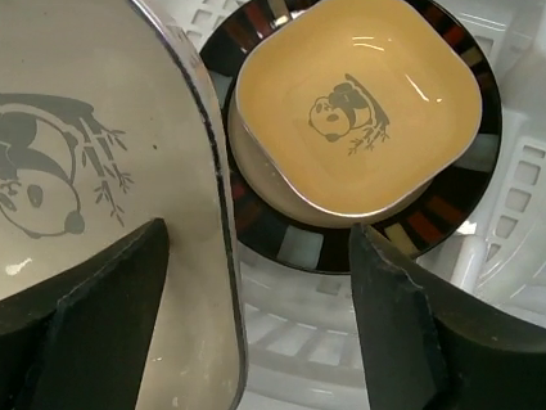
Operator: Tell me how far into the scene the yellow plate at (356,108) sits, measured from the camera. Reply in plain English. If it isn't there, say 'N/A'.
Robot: The depth is 13.9 inches.
